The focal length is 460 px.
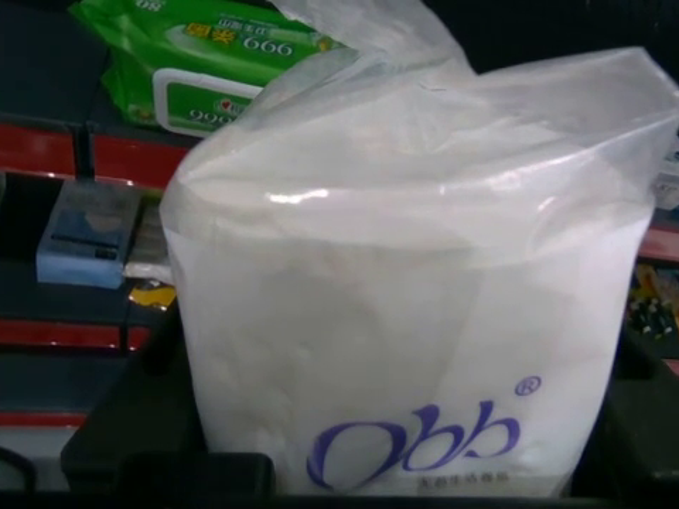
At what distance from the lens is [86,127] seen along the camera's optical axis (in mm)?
384

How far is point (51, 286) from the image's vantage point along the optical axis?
0.714 metres

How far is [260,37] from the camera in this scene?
0.346 metres

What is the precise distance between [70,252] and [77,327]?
11.5cm

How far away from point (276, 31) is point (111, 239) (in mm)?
516

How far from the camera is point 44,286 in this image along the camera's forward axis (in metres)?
0.711

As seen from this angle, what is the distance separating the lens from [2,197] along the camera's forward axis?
2.453 feet

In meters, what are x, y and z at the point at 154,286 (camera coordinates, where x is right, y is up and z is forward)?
(-0.297, -0.051, 0.747)

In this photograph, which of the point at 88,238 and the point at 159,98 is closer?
the point at 159,98

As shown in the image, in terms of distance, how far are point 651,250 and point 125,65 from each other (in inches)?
22.94

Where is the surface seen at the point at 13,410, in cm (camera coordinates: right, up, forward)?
(-66.5, -31.9, 94.7)

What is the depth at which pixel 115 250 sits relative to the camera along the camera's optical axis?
0.730 metres

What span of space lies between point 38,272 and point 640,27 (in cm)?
97.3

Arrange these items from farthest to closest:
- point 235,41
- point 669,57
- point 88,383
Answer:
point 88,383
point 669,57
point 235,41

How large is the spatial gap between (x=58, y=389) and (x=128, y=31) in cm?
91.9

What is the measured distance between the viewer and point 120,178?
40.0cm

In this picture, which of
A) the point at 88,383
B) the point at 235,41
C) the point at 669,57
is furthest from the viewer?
the point at 88,383

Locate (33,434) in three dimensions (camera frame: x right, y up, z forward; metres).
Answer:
(-0.638, -0.376, 0.968)

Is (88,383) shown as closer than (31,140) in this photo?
No

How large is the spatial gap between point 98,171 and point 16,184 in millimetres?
498

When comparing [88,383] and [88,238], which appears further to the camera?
[88,383]

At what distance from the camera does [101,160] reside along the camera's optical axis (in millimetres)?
392

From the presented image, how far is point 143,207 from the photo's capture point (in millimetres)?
795
